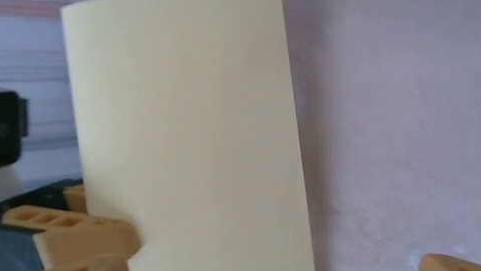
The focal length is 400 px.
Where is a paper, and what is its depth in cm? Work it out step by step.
Pixel: (179, 70)
Endpoints: (87, 196), (301, 170)
Span in the image = sqrt((301 - 87)**2 + (196 - 170)**2) = 216 px
Real span ~ 10.5 cm
Depth = focal length * real span / span in the image = 400 * 10.5 / 216 = 19.4 cm
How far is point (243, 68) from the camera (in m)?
0.185
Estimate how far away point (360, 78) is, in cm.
18.8
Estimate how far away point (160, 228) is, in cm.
18.6
